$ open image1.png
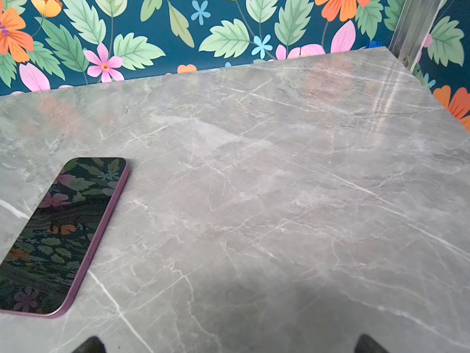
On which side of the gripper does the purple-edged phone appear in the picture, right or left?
left
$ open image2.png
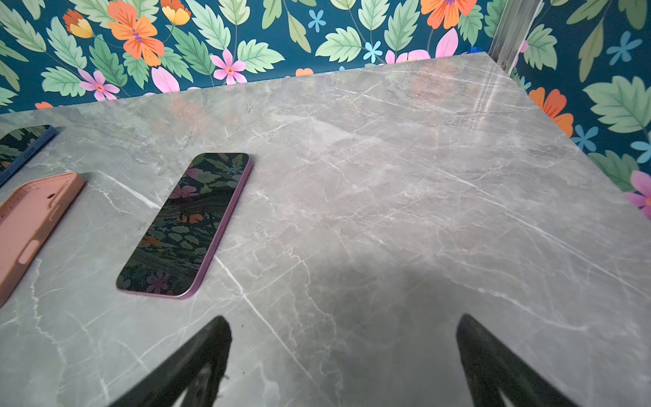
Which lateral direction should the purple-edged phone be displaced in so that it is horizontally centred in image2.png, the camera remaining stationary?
right
